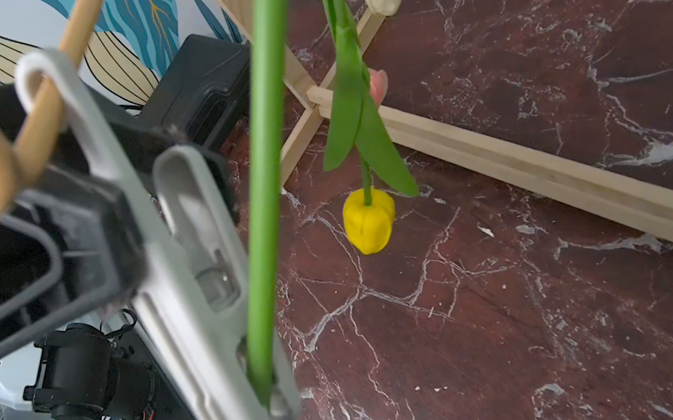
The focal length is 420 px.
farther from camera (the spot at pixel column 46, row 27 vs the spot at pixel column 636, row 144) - the spot at pixel column 46, row 27
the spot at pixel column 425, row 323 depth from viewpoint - 38.3 centimetres
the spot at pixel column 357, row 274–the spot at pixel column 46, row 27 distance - 52.4 centimetres
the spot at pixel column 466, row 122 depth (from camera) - 44.8 centimetres
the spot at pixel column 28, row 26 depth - 51.1 centimetres
